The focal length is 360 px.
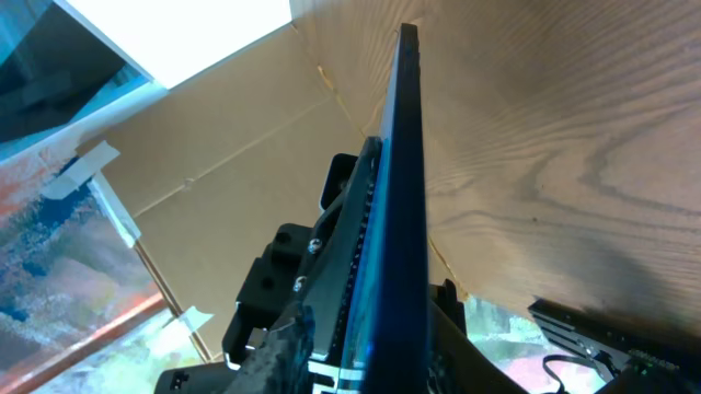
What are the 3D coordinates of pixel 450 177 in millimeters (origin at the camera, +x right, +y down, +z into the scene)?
(160, -27, 547)

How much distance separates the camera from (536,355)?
2.956 feet

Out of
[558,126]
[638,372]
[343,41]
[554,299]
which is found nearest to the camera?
[558,126]

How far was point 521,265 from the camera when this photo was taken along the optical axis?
19.52 inches

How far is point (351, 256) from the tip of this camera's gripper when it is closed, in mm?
21

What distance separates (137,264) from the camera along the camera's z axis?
2.567 feet

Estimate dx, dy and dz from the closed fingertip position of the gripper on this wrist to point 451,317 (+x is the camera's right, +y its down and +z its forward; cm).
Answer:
(5.1, 2.5, 7.7)

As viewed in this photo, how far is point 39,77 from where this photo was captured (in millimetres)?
694

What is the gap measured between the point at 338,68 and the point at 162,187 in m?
0.48

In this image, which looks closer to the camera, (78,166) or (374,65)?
(374,65)

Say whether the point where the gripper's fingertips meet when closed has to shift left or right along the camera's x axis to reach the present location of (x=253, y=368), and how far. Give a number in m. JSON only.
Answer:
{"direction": "left", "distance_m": 0.020}

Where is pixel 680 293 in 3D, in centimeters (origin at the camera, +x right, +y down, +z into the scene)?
(25.9, 7.7, 27.3)

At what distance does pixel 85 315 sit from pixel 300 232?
0.84 m

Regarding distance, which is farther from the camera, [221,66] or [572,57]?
[221,66]

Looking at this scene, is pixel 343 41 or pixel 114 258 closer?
pixel 343 41

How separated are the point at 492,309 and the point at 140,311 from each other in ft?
2.72

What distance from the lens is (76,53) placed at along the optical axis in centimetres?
68.5

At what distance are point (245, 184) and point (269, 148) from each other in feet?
0.33

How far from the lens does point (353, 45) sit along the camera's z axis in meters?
0.60

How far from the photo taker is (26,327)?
751mm

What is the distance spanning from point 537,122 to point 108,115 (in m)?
0.88

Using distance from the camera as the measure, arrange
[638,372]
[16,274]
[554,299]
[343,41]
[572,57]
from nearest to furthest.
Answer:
[572,57]
[638,372]
[554,299]
[343,41]
[16,274]

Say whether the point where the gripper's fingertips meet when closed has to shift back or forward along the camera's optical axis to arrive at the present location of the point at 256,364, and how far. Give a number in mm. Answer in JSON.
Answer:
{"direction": "back", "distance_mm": 18}

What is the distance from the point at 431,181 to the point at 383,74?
0.20m

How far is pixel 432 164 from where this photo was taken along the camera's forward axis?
0.58 meters

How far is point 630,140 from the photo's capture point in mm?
236

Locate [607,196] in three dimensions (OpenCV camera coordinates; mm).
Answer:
(209, 1, 282)
